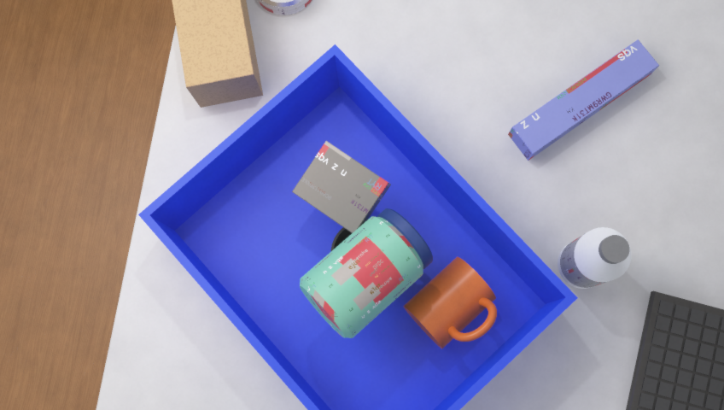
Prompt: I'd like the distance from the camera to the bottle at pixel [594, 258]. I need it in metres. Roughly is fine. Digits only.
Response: 0.92

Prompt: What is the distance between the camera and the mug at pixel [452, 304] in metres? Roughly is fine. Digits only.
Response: 0.97

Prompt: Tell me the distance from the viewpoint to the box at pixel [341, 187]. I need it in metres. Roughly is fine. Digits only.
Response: 0.95

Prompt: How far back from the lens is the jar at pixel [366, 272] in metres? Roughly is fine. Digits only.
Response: 0.88

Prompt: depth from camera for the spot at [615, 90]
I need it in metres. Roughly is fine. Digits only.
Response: 1.05

